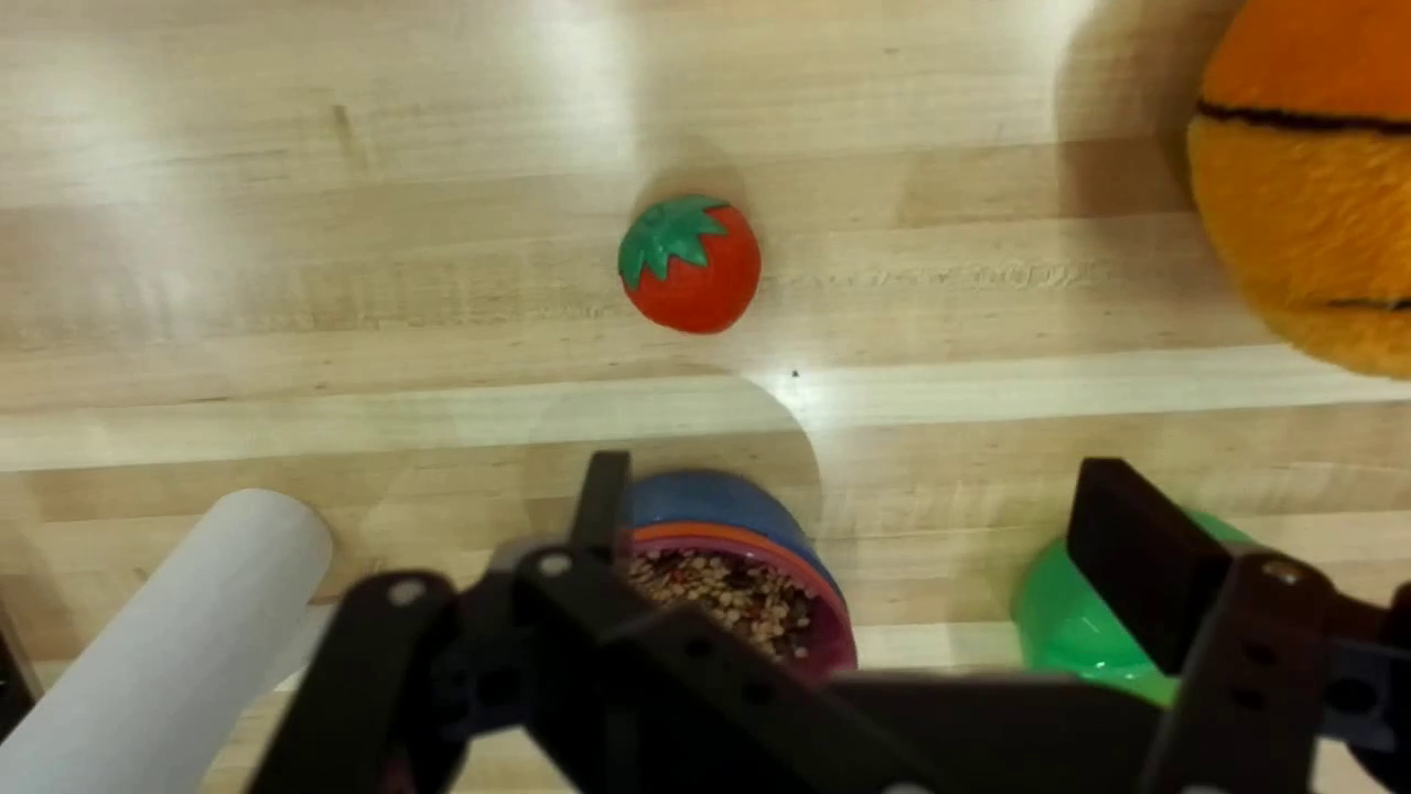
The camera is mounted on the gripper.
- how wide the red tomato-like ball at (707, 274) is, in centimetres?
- 4 centimetres.
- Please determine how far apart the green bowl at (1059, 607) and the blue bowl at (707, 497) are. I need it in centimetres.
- 15 centimetres.
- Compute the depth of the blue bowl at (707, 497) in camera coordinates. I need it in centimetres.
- 30 centimetres.
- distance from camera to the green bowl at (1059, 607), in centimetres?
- 32 centimetres.
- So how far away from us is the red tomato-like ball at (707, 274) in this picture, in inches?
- 9 inches.
